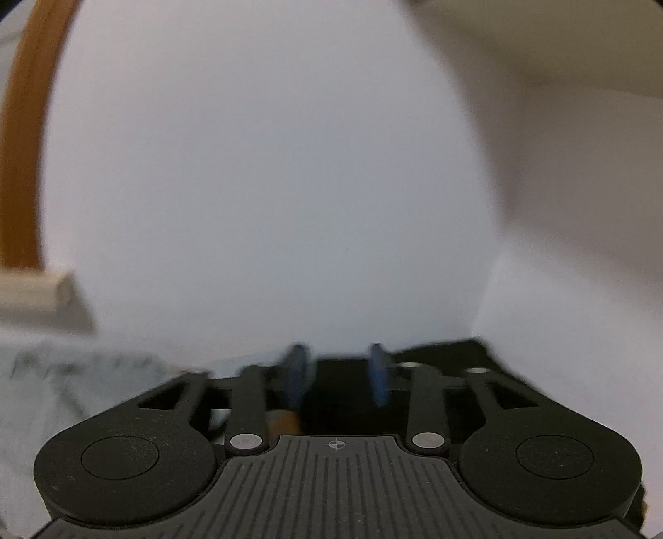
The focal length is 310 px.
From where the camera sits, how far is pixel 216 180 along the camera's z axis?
0.866 ft

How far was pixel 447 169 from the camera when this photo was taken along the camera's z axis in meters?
0.348

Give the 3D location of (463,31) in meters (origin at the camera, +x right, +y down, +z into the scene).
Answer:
(0.157, -0.318, 0.271)

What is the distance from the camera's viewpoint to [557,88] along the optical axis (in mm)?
288

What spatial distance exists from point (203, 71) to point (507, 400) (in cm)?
32.2

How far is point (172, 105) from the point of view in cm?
21.9

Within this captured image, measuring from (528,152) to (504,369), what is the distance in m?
0.323

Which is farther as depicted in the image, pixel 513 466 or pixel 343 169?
pixel 343 169

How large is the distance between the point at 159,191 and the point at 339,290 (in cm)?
22.3

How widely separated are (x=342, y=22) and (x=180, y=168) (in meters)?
0.225

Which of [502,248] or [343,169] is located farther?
[502,248]

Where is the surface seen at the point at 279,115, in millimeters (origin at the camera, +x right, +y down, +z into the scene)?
(-57, -160, 261)

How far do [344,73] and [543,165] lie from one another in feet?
0.956

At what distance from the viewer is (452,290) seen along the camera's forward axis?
1.389 feet

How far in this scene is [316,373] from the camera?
0.355 metres

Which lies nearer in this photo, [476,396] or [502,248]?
[476,396]

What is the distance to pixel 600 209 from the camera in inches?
10.55

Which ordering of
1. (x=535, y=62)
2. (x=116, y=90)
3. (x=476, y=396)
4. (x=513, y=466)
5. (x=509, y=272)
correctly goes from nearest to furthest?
1. (x=513, y=466)
2. (x=476, y=396)
3. (x=116, y=90)
4. (x=535, y=62)
5. (x=509, y=272)

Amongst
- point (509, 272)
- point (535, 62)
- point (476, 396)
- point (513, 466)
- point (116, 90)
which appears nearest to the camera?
point (513, 466)

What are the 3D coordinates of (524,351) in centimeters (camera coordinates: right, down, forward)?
(26.3, 9.9, 37.5)

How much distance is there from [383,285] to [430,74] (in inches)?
10.47

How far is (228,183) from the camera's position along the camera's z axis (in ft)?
0.884

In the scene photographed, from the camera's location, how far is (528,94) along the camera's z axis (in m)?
0.333
